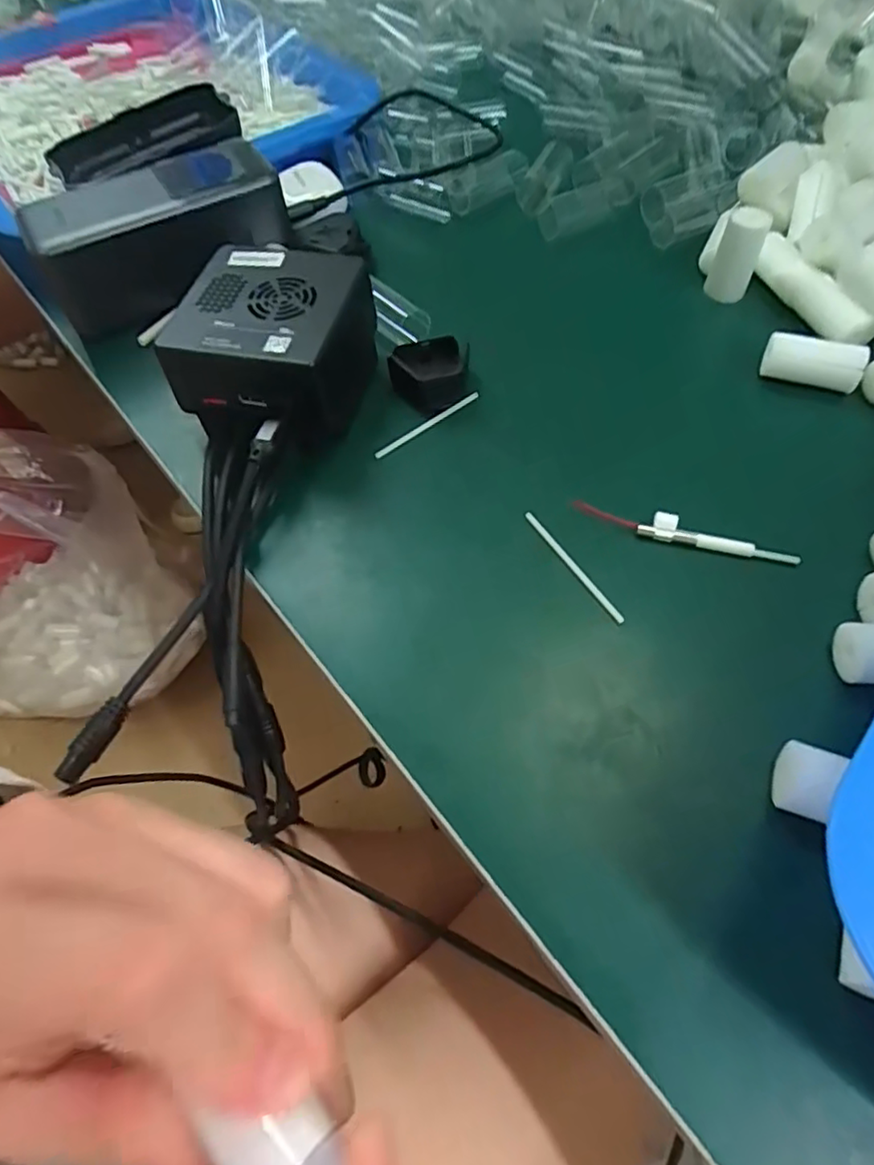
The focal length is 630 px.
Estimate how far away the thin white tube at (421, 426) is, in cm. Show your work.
Edges: (375, 458), (479, 393)
Actual size ≈ 5.7 cm
Size in pixels = sqrt((479 - 375)^2 + (458 - 393)^2) = 123 px
Depth = focal length * actual size / size in pixels = 630 * 5.7 / 123 = 29.2 cm
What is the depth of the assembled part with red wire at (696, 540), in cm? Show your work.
Edges: (581, 513), (797, 556)
Actual size ≈ 8.8 cm
Size in pixels = sqrt((797 - 581)^2 + (556 - 513)^2) = 220 px
Depth = focal length * actual size / size in pixels = 630 * 8.8 / 220 = 25.2 cm
